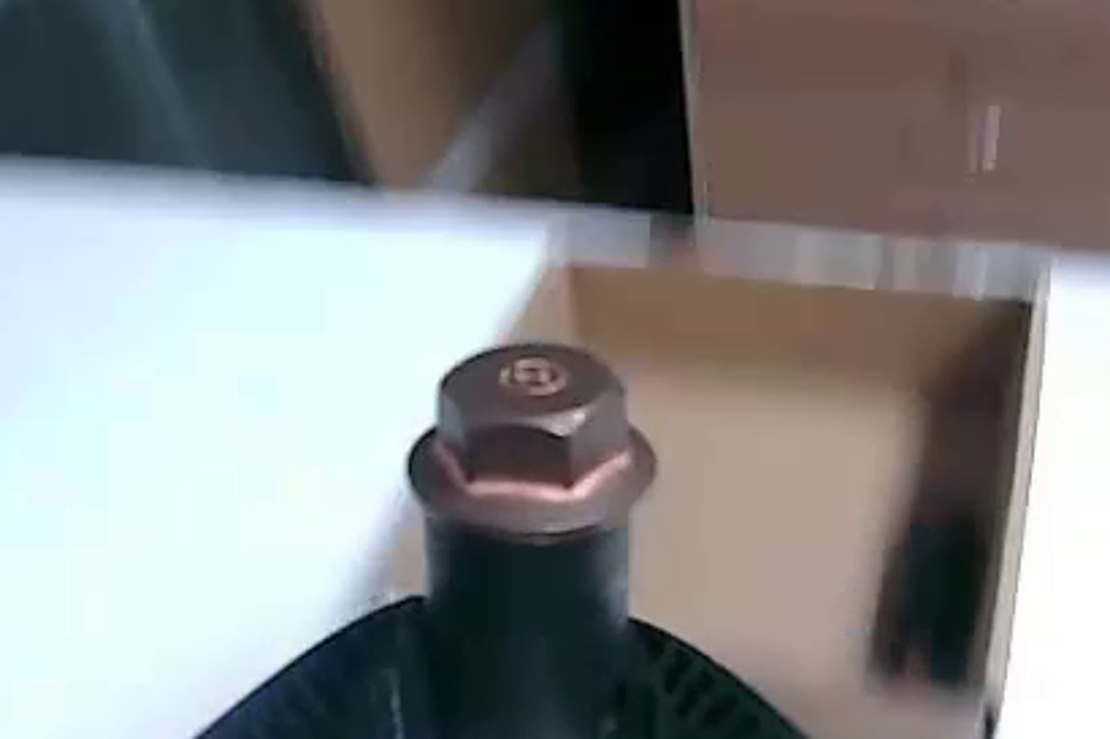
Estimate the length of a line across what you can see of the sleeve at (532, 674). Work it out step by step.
Physical size: about 2.1 cm
Edge pixels: (426, 674), (626, 674)
Size in pixels = 626 - 426 = 200 px
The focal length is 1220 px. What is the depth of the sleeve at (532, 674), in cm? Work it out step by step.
Depth = focal length * physical size / size in pixels = 1220 * 2.1 / 200 = 12.8 cm
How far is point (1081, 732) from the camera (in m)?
0.313
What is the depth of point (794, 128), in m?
1.242
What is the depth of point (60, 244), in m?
0.556
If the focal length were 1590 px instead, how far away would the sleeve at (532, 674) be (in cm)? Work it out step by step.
Depth = focal length * physical size / size in pixels = 1590 * 2.1 / 200 = 16.7 cm
